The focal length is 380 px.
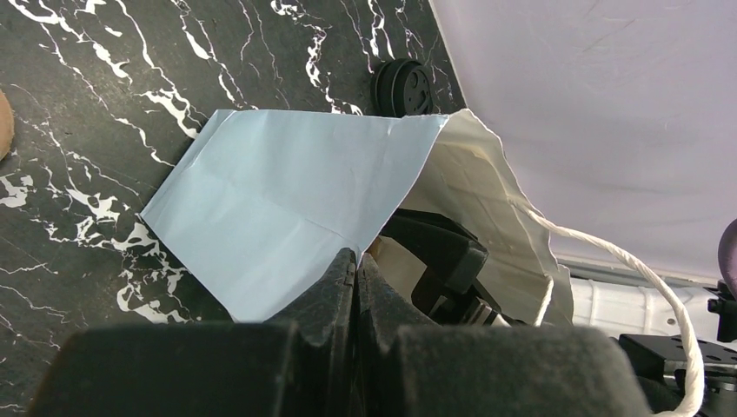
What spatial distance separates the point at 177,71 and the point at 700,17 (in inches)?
21.80

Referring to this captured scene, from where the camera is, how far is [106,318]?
30.4cm

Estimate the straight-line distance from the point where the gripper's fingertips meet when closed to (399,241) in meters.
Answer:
0.062

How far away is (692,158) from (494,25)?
33.2cm

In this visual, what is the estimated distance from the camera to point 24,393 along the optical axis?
273 millimetres

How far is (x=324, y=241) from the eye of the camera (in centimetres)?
16.4

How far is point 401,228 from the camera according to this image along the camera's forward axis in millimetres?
207

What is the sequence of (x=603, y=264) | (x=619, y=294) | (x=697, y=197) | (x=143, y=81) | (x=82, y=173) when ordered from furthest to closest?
(x=603, y=264), (x=697, y=197), (x=619, y=294), (x=143, y=81), (x=82, y=173)

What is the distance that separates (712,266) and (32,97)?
89.5 cm

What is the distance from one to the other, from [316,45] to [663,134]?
1.592 feet

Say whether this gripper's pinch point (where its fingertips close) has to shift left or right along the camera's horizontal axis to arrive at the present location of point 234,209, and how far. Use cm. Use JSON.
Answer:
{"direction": "left", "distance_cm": 7.3}

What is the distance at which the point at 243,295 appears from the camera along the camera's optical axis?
18.2cm

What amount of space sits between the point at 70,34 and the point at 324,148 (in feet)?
0.774

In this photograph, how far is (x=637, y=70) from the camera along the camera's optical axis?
480mm

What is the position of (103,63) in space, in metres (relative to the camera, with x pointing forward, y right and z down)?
(0.289, -0.201, -0.116)

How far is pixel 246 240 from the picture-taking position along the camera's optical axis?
0.659ft

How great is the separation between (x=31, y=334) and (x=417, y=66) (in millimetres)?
459

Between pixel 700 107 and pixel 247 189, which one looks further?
pixel 700 107

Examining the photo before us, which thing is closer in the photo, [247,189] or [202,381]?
[202,381]

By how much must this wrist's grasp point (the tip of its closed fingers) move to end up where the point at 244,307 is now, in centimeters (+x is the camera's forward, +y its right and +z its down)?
(2.8, -5.3, 2.7)

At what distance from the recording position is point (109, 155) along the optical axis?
297 millimetres

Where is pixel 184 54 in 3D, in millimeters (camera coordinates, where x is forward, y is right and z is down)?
(328, -156, -139)

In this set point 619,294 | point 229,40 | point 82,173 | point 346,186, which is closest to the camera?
point 346,186

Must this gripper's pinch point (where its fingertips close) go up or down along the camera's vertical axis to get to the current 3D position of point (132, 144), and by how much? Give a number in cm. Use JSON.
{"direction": "up", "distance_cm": 7.3}

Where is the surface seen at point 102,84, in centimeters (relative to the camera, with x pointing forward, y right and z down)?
(28.9, -20.3, -9.9)

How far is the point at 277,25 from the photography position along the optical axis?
385 millimetres

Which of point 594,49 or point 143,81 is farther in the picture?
point 594,49
